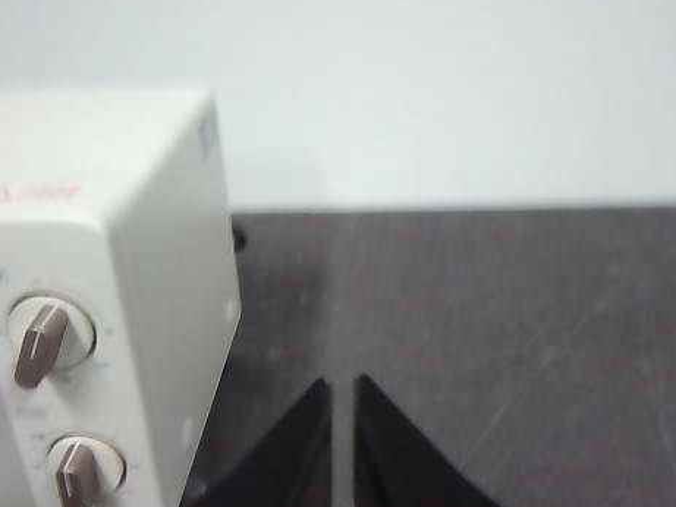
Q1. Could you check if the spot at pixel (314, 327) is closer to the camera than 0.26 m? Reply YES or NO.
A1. NO

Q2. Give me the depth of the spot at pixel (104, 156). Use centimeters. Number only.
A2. 32.1

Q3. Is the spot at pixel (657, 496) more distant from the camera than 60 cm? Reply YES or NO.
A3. NO

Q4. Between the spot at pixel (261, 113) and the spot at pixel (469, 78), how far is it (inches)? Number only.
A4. 8.8

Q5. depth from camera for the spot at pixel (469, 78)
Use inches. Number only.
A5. 27.0

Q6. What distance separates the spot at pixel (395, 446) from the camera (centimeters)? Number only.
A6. 9.3

